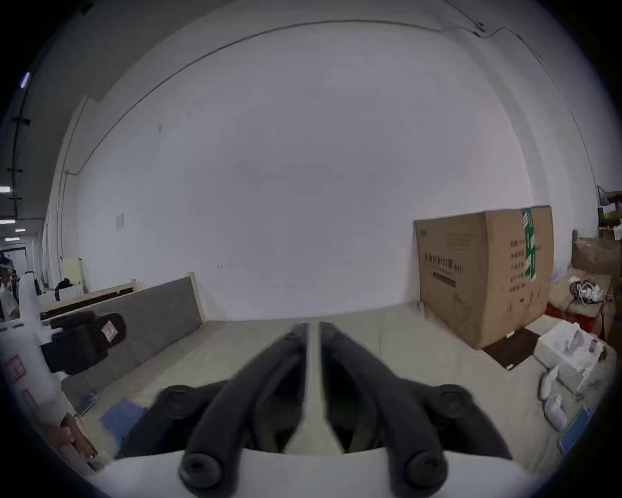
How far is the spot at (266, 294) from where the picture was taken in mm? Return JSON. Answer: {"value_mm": 1139}
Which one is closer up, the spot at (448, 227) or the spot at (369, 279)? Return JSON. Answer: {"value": "spot at (448, 227)"}
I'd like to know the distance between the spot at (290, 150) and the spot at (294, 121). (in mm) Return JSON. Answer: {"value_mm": 220}
